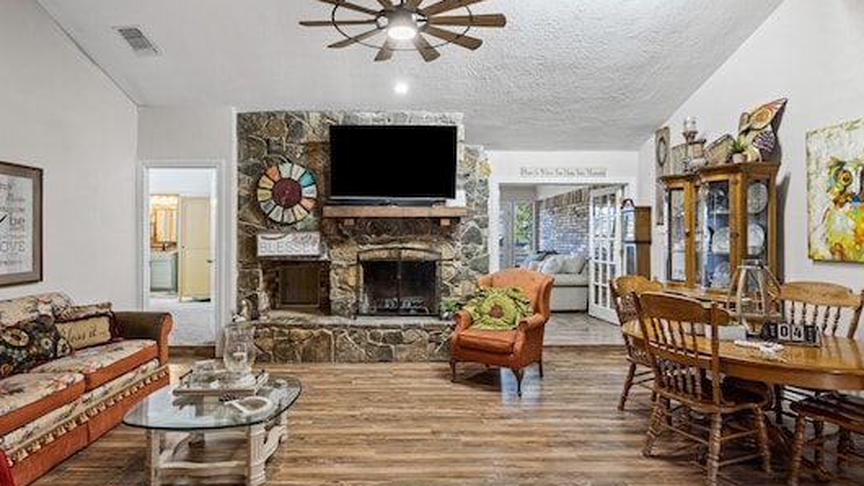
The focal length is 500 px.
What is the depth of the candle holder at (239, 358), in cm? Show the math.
Endpoints: (239, 322), (239, 386)
Actual span ≈ 37.1 cm
Span in pixels = 386 − 322 = 64 px
Distance from the camera = focal length × actual span / span in pixels = 500 × 37.1 / 64 = 289.8 cm
